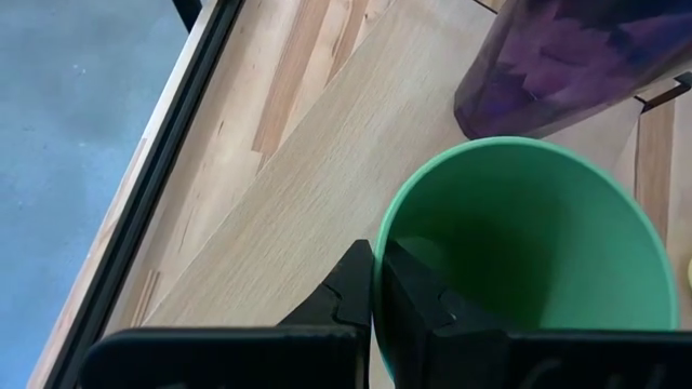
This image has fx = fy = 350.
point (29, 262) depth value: 116.2 cm.
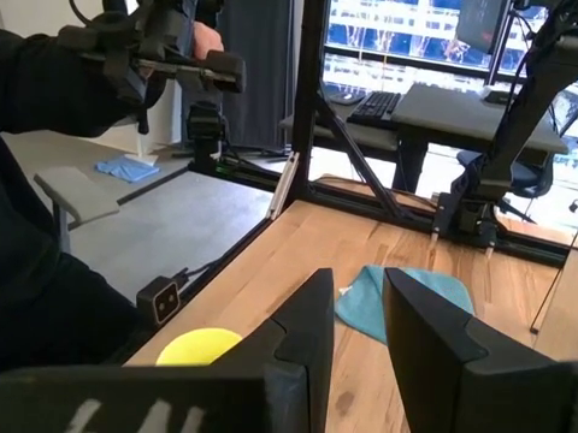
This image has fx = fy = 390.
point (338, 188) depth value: 91.3 cm.
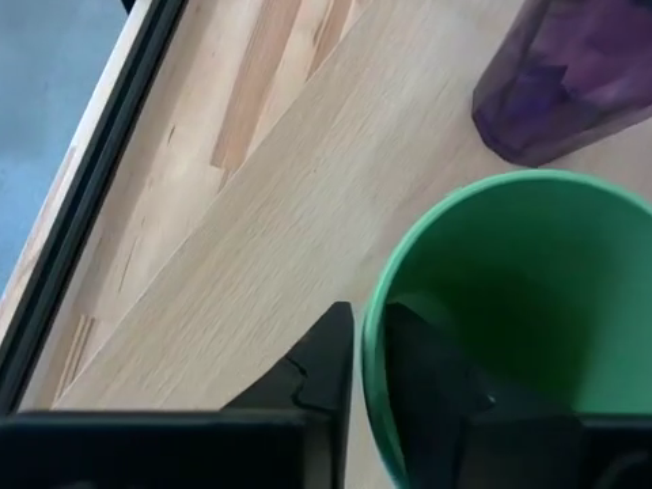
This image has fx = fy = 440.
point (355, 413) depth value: 20.0 cm.
